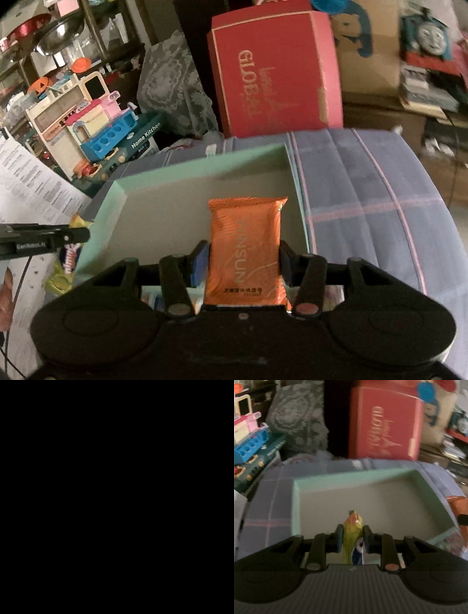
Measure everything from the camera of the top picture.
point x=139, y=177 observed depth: 43 cm
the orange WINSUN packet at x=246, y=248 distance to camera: 13 cm
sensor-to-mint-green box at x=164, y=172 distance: 42 cm
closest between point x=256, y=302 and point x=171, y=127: Point x=256, y=302
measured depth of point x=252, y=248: 13 cm
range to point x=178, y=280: 7 cm
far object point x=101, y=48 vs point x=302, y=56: Point x=101, y=48
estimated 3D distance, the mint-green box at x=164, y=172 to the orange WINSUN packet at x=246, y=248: 34 cm
